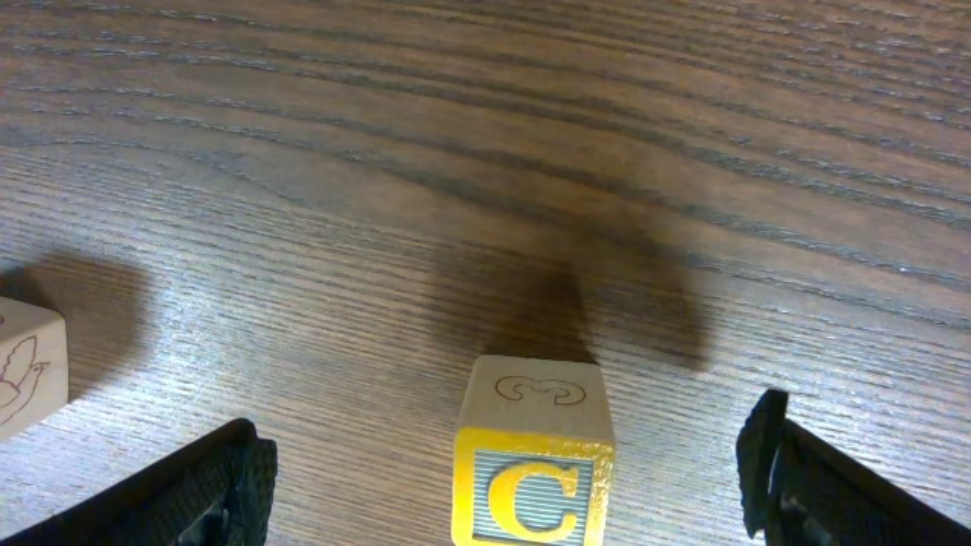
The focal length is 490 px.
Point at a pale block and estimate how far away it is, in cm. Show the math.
Location: (23, 372)
Edges: (34, 305), (34, 423)
Size in pixels = 423 − 305 = 118 px
True size ≈ 3.2 cm
Distance from the camera = focal length × true size ÷ size in pixels = 490 × 3.2 ÷ 118 = 13.3 cm
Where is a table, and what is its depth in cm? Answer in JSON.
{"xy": [454, 137], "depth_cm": 10.4}
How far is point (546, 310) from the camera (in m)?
0.114
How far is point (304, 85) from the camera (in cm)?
10.5
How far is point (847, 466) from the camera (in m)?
0.073
